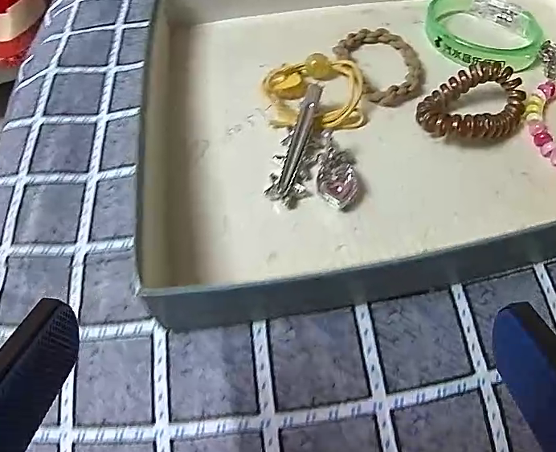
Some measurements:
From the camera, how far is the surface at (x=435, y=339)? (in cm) Approx. 17.6 cm.
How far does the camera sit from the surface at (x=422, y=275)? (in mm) Approx. 172 mm.
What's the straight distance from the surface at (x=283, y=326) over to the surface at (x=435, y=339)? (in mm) Approx. 57 mm.
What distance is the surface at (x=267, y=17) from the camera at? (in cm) Approx. 29.7 cm.
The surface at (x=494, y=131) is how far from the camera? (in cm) Approx. 21.5 cm.
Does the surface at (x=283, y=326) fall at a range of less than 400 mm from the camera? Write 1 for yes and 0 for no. 1
